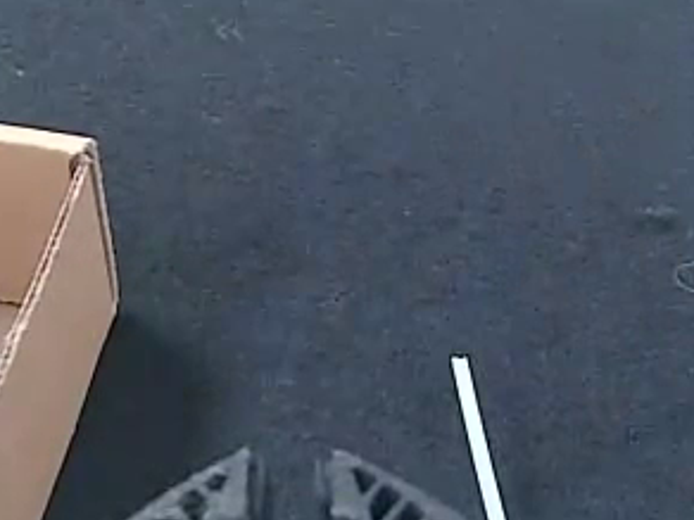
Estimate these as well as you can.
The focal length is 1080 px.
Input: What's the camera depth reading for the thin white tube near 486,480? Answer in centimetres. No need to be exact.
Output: 24
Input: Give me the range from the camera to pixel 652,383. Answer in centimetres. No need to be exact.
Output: 27
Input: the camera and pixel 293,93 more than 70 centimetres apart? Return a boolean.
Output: false
